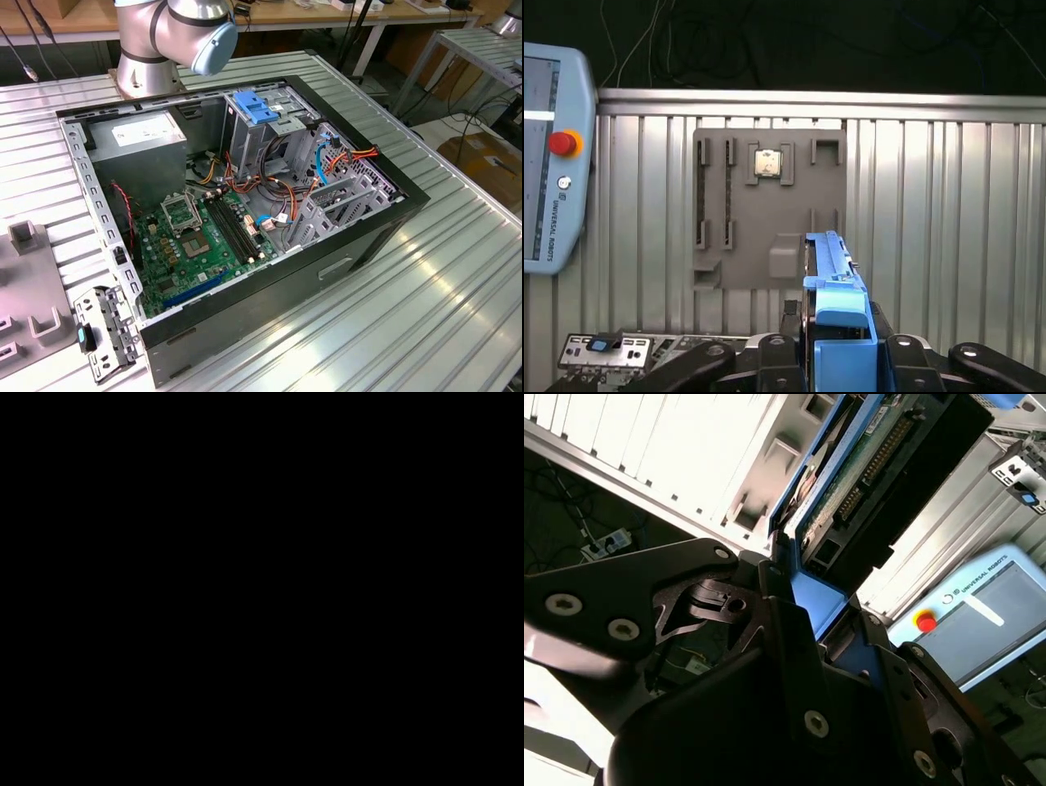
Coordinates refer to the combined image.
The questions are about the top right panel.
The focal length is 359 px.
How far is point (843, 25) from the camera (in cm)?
131.1
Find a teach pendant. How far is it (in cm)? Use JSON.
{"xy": [548, 176], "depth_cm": 45.6}
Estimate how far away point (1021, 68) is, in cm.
132.3
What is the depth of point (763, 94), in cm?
48.7
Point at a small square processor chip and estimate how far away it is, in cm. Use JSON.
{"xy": [769, 162], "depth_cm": 46.8}
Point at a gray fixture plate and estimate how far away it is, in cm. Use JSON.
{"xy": [738, 257], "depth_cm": 48.3}
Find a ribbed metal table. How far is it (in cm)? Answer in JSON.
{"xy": [973, 230], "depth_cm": 49.1}
